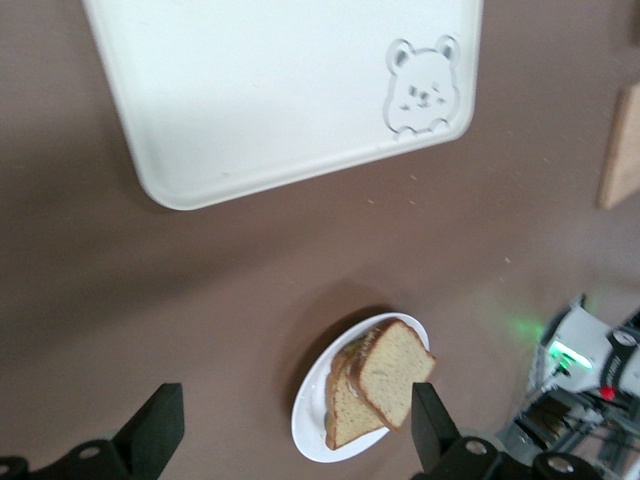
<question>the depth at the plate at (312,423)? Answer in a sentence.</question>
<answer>The camera's distance to the plate at (312,423) comes out to 49.2 cm.</answer>
